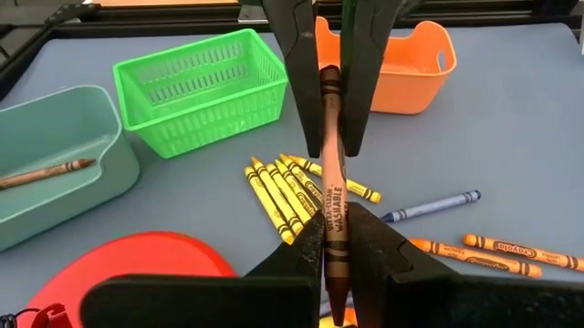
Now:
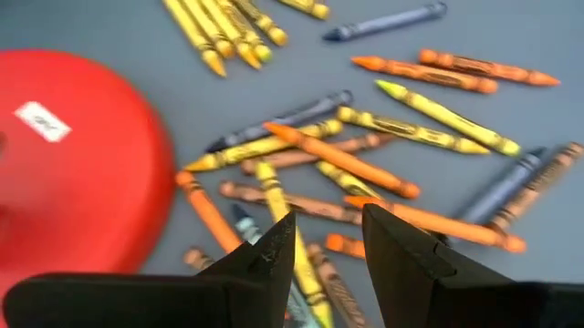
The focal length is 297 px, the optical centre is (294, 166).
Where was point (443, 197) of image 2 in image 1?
out of view
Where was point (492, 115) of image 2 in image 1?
hidden
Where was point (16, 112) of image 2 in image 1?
hidden
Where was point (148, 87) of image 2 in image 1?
[235, 259]
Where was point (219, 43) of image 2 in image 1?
[293, 224]
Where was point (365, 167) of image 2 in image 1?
out of view
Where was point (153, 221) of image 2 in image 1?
out of view
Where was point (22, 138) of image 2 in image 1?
hidden
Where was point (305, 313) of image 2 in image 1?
out of view
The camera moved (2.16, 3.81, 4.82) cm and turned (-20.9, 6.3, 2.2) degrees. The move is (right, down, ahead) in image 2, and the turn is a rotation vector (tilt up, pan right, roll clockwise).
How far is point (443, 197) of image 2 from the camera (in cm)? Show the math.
Same point in image 1: out of view, so can't triangulate
Depth by eye ~ 16.9 cm
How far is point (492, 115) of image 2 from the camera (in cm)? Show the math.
Same point in image 1: hidden, so can't triangulate
Depth by eye ~ 18.8 cm
